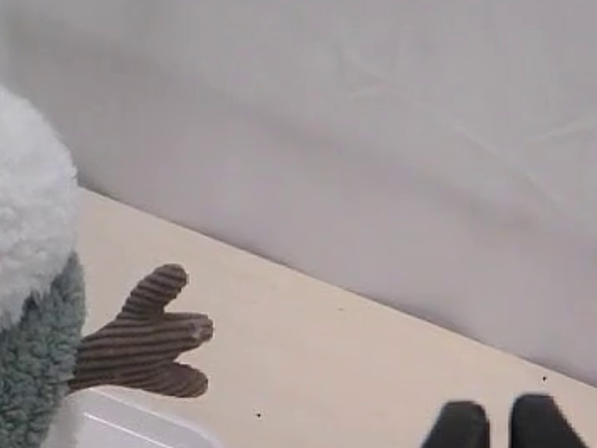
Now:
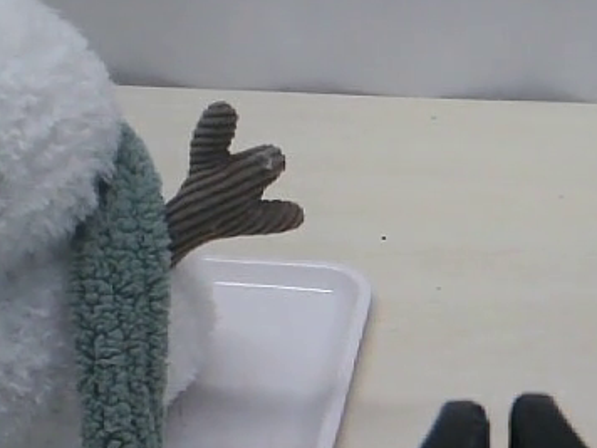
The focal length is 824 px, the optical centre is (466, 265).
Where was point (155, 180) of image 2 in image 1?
[82, 314]
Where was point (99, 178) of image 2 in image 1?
[31, 297]
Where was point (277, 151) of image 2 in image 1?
[209, 323]
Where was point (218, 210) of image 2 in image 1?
[130, 360]
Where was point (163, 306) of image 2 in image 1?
[38, 439]
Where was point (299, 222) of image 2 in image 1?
[200, 392]
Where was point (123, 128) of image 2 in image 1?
[71, 254]
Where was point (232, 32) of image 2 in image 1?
[182, 168]
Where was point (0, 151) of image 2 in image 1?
out of view
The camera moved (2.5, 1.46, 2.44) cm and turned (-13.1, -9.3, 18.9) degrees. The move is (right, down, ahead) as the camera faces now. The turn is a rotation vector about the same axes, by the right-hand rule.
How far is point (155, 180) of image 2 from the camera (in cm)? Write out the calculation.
Match in image 1: (82, 314)
Lens distortion: small
Corrected for the turn = (82, 314) rotated by (13.1, 9.3, -18.9) degrees = (238, 224)
Shift in x = 238 - 155 = 83 px
Pixels from centre = 238 - 466 = -228 px
Depth = (focal length · move right - pixels from centre · move ahead) / shift = (824 · 2.5 - (-228) · 2.44) / 83 = (2060 - (-556.32)) / 83 = 2616.32 / 83 = 31.5 cm
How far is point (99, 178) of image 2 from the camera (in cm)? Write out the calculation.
Match in image 1: (31, 297)
Lens distortion: small
Corrected for the turn = (31, 297) rotated by (13.1, 9.3, -18.9) degrees = (190, 224)
Shift in x = 190 - 99 = 91 px
Pixels from centre = 190 - 466 = -276 px
Depth = (focal length · move right - pixels from centre · move ahead) / shift = (824 · 2.5 - (-276) · 2.44) / 91 = (2060 - (-673.44)) / 91 = 2733.44 / 91 = 30.0 cm
